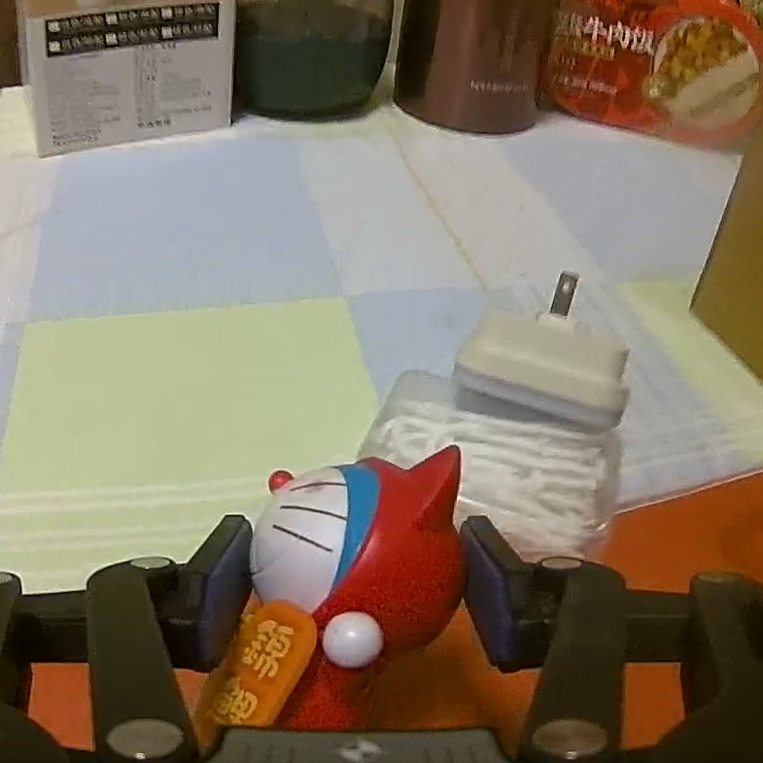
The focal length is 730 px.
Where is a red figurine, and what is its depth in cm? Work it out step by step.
Location: (359, 542)
Opposite edges: (255, 590), (462, 586)
Size in pixels = √((462 - 255)² + (590 - 586)²) = 207 px
Physical size ≈ 3.8 cm
Depth = focal length × physical size / size in pixels = 730 × 3.8 / 207 = 13.4 cm
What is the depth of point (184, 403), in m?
0.271
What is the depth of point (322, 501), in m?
0.131
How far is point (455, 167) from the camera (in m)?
0.448
